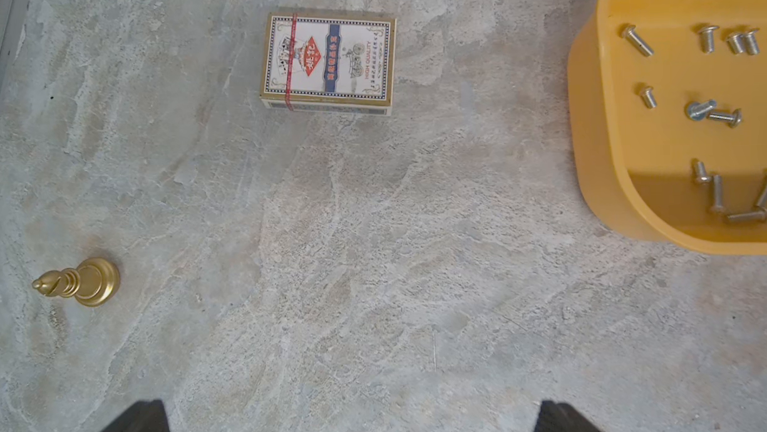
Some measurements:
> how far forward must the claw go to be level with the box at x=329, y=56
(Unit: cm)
22cm
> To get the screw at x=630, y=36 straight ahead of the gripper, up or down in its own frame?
up
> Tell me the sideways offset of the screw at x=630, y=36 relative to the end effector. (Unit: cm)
right 19cm
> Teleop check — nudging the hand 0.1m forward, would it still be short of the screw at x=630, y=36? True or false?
true
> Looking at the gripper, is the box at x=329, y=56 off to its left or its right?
left
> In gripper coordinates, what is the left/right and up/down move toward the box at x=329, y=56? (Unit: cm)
left 2cm / up 3cm
